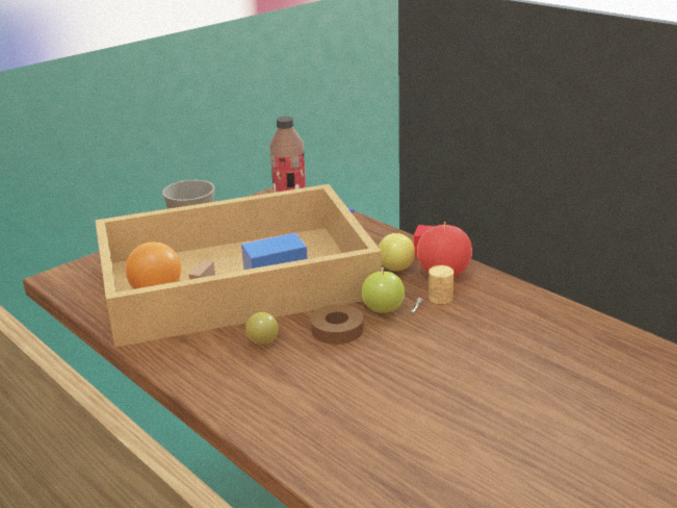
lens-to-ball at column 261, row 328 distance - 1.14 m
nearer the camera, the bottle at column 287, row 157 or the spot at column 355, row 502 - The spot at column 355, row 502
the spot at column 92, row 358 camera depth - 2.55 m
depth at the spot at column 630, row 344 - 1.14 m
